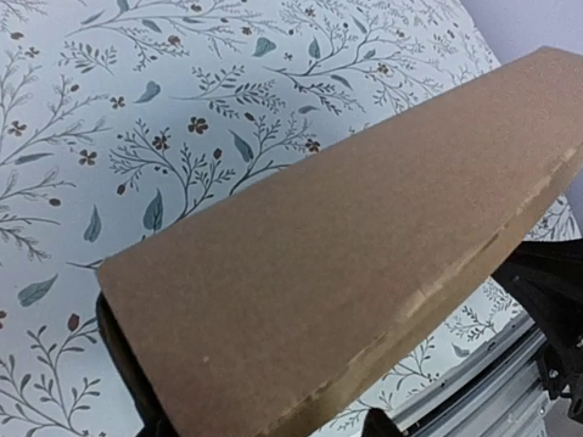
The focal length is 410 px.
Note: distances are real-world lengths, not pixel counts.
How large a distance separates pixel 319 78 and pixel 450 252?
0.336 m

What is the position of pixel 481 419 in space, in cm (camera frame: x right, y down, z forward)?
(19.3, 20.0, 35.5)

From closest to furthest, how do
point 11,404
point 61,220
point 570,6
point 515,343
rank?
1. point 11,404
2. point 61,220
3. point 515,343
4. point 570,6

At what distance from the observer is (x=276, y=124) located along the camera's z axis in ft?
1.181

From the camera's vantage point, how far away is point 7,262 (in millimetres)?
231

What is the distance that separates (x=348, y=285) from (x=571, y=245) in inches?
5.08

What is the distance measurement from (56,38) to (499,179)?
349 mm

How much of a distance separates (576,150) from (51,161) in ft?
1.028

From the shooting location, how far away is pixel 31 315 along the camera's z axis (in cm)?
22.8

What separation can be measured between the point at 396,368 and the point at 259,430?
29.2 cm

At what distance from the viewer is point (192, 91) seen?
0.335 meters

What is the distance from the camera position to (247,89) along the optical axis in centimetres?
36.0

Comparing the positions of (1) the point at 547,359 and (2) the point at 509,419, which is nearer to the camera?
(2) the point at 509,419

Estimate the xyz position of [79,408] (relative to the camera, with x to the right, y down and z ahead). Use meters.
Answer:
(-0.134, 0.122, 0.222)

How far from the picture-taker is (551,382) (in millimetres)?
407

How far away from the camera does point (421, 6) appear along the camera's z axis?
55.6 centimetres

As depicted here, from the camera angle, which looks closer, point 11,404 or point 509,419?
point 11,404

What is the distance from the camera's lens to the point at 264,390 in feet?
0.258

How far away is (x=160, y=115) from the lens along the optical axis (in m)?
0.315

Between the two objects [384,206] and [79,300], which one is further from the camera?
[79,300]

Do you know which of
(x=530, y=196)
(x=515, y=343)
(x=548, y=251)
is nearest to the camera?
(x=530, y=196)

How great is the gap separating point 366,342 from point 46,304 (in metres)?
0.232

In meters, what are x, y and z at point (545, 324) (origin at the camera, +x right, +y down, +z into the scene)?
(0.125, 0.051, 0.174)
